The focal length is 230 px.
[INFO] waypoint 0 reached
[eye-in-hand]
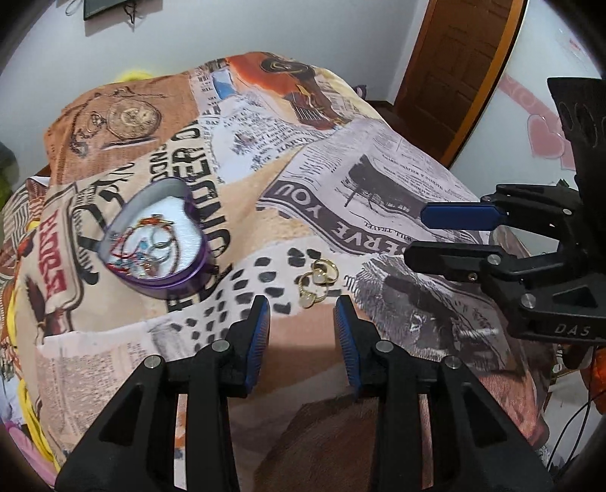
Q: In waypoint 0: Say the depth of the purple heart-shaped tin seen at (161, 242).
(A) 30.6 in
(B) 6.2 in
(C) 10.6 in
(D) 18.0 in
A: (B) 6.2 in
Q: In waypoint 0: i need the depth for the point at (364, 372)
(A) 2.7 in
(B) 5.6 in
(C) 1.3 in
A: (A) 2.7 in
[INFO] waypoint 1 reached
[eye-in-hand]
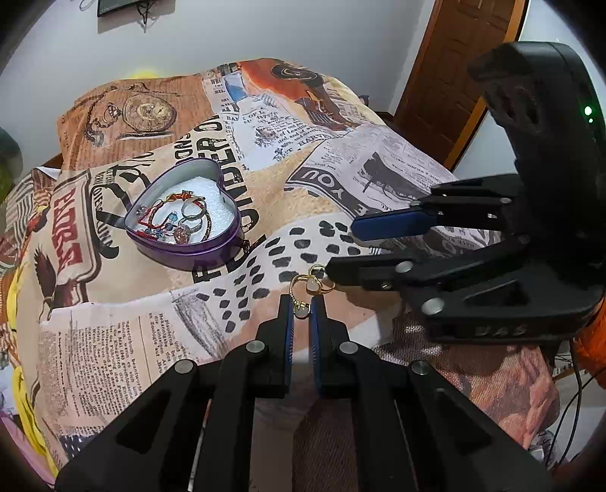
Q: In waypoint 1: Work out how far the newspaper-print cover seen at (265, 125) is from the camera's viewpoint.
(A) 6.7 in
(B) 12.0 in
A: (B) 12.0 in
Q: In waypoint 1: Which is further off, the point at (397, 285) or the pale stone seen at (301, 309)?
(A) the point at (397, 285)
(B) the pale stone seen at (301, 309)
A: (B) the pale stone seen at (301, 309)
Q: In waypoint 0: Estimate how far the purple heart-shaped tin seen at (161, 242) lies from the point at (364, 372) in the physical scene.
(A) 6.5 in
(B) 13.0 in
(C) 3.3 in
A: (A) 6.5 in
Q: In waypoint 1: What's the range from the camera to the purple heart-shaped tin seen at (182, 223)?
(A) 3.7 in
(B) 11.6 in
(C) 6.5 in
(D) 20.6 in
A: (C) 6.5 in
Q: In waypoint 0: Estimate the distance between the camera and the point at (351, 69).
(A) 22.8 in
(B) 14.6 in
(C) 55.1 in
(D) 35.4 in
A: (C) 55.1 in
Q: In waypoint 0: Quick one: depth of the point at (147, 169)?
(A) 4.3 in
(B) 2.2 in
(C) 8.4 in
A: (C) 8.4 in
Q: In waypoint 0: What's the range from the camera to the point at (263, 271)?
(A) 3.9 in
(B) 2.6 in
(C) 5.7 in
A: (C) 5.7 in
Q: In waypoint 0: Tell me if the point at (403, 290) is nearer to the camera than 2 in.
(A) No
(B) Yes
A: (A) No
